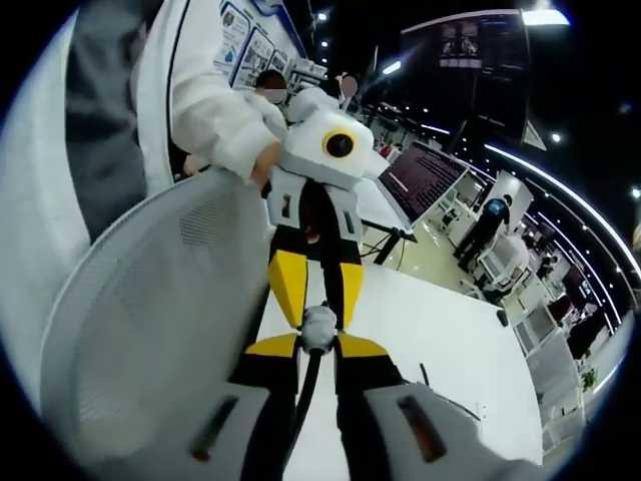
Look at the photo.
gripper aperture needed for the gland @ (318, 327), in cm? Format: JSON

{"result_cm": 2.0}

At what distance from the camera does the gland @ (318, 327) appear, in cm? Format: JSON

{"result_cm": 11.8}

